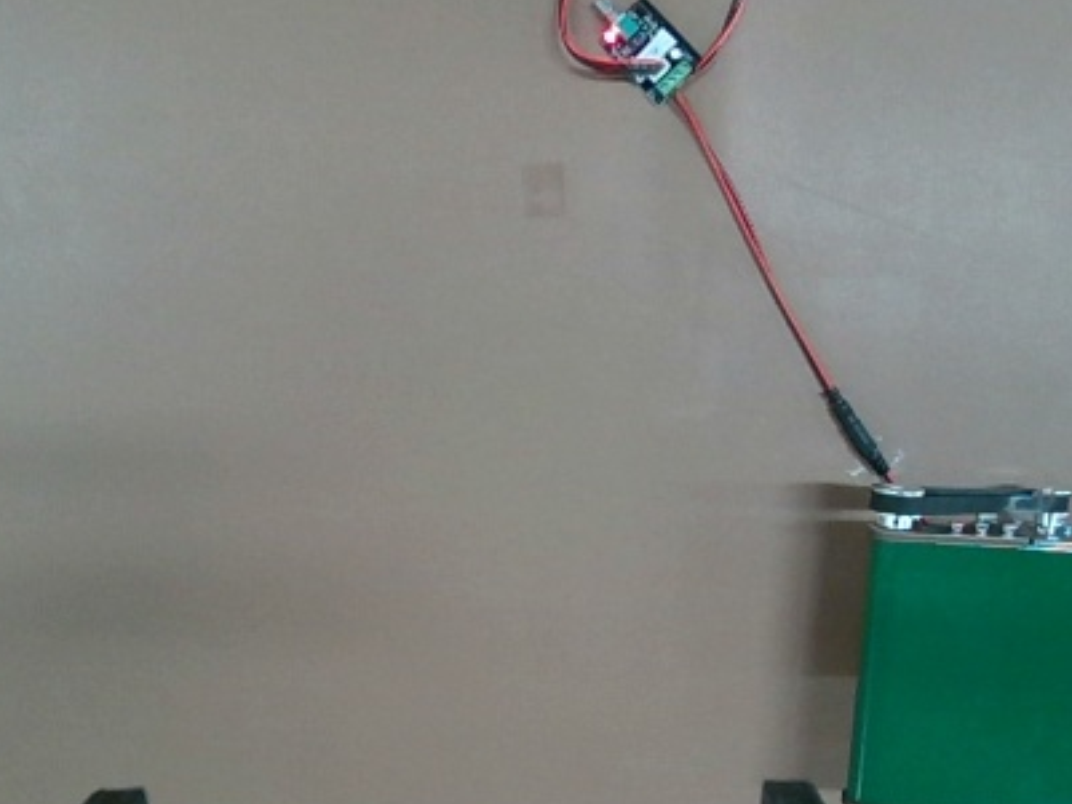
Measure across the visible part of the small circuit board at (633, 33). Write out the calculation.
Real size ≈ 6.4 cm
Endpoints: (601, 1), (682, 82)
Size in the image = √((682 - 601)² + (82 - 1)²) = 115 px
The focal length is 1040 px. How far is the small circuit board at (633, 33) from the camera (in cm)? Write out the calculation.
Depth = focal length × real size / size in the image = 1040 × 6.4 / 115 = 57.9 cm
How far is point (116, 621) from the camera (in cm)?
60.6
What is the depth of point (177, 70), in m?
0.571
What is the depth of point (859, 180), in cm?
59.0
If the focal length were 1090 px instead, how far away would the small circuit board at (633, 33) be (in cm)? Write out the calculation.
Depth = focal length × real size / size in the image = 1090 × 6.4 / 115 = 60.7 cm
